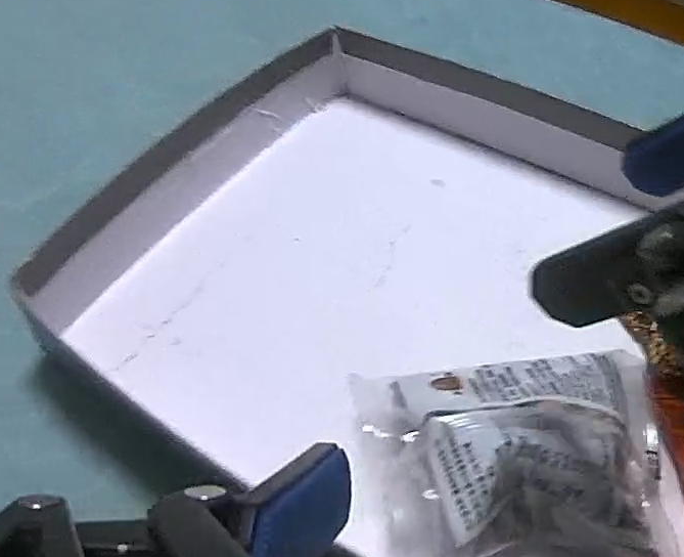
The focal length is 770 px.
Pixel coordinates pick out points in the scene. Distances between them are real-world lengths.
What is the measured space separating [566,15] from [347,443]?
11.19 inches

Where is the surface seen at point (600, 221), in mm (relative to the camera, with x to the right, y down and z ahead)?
(101, -23, 282)

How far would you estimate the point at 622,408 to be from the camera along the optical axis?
20.6 centimetres

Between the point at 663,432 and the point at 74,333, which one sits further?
the point at 74,333

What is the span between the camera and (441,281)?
271 mm

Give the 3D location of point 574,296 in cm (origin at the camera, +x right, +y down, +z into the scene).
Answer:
(5.0, 0.4, 15.6)

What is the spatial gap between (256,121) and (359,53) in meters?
0.057

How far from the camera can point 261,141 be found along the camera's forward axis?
1.062ft

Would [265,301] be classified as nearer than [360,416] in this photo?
No

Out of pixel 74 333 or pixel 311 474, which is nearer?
pixel 311 474

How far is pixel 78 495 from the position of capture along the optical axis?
9.19 inches

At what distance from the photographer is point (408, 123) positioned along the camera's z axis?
332mm

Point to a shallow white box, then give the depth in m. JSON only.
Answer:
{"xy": [283, 248], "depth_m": 0.289}

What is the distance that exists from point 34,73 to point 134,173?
0.594ft

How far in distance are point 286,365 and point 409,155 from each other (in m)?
0.113

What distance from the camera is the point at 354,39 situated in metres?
0.328

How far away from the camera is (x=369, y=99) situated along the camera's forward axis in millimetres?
343

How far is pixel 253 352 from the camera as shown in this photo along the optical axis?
25.8 cm

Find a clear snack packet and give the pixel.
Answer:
(529, 463)
